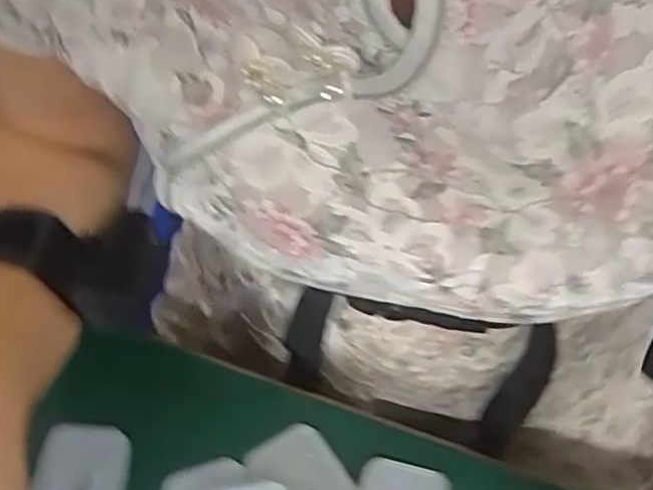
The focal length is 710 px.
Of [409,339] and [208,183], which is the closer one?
[208,183]

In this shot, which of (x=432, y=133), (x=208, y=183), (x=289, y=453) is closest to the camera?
(x=432, y=133)

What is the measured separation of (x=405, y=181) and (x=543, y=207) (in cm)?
5.0

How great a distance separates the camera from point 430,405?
16.86 inches

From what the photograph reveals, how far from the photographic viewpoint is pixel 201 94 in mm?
268

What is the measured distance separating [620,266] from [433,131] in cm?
8.2

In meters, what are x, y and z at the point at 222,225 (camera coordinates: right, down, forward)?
(-0.042, -0.007, 0.296)

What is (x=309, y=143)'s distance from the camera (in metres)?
0.260

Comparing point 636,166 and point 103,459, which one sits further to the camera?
point 103,459

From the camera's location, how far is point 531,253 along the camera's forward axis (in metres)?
0.255

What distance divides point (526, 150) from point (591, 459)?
0.348 m

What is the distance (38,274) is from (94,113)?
3.83 inches

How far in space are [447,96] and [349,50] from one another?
1.29 inches

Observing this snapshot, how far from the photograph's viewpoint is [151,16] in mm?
254

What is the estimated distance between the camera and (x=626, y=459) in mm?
496

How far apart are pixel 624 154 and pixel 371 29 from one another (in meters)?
0.086

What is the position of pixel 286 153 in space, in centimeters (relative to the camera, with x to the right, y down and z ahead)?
(-1.4, -3.3, 26.1)

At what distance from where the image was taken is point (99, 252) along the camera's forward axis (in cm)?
37.5

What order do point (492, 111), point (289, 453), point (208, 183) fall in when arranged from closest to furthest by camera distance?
point (492, 111), point (208, 183), point (289, 453)

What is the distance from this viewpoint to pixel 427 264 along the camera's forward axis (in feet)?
0.888

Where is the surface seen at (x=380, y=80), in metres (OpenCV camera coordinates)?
(0.018, -0.051, 0.224)

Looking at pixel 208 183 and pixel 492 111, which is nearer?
pixel 492 111

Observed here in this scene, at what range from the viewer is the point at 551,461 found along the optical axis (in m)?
0.497
